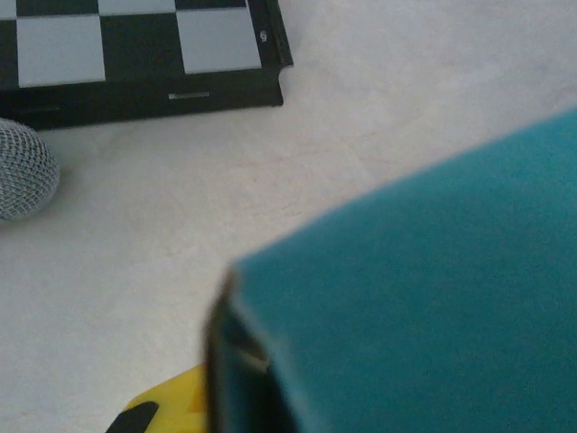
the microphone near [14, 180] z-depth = 168mm.
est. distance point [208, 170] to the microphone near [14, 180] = 97mm.
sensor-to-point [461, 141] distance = 260mm.
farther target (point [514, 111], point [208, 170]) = Point [514, 111].
